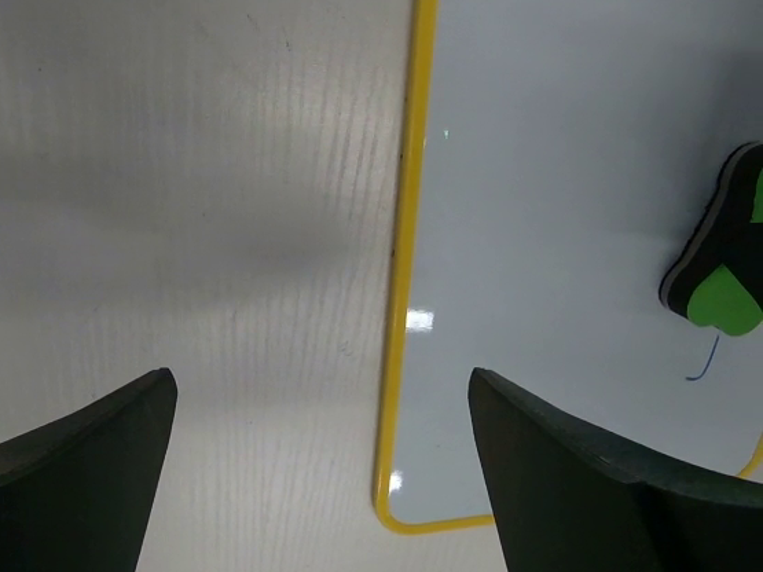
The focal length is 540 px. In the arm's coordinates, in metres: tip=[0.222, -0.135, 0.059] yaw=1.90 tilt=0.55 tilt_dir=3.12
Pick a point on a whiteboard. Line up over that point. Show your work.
Whiteboard: at (590, 105)
Spot straight below the gripper: (291, 312)
Offset right in the picture ≈ 0.110 m
Offset up in the picture ≈ 0.071 m
Picture right, in the arm's axes = (cos(yaw), sin(yaw)) = (cos(1.90), sin(1.90)) = (-0.323, 0.946)
Picture up, in the arm's axes = (-sin(yaw), cos(yaw)) = (-0.946, -0.323)
Move = offset right × picture right + offset up × picture up = 0.110 × (-0.323, 0.946) + 0.071 × (-0.946, -0.323) = (-0.103, 0.081) m
New position = tip + move = (0.222, -0.135) + (-0.103, 0.081) = (0.119, -0.054) m
Length of the move = √((-0.103)² + 0.081²) = 0.131 m
Lined up before the move (within 0.02 m)? 0.131 ≥ 0.02, so no
